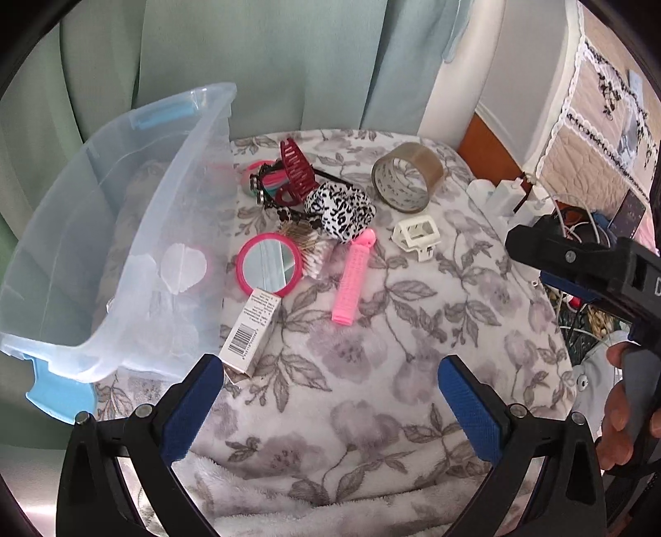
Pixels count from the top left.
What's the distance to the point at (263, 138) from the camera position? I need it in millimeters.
The point at (263, 138) sits about 399 mm away.
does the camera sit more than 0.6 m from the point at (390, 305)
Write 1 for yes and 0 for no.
0
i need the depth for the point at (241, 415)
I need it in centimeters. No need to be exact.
I'd estimate 19 cm.
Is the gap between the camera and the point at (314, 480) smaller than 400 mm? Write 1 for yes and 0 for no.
1
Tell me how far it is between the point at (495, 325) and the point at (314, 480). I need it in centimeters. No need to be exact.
About 24 cm.
